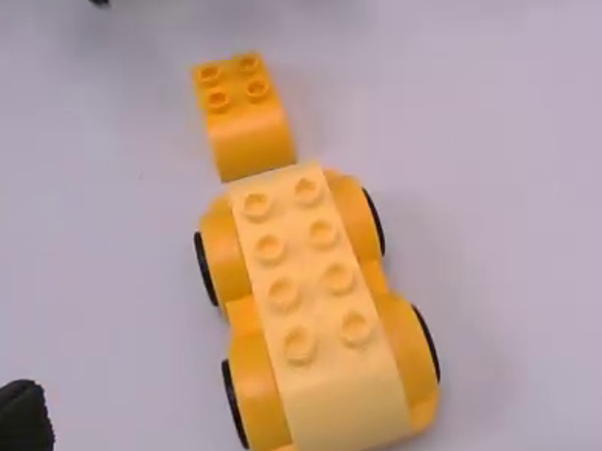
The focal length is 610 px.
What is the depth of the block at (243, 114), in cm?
23.6
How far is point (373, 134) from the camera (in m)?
0.259
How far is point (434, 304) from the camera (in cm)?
21.2
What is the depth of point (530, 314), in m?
0.208
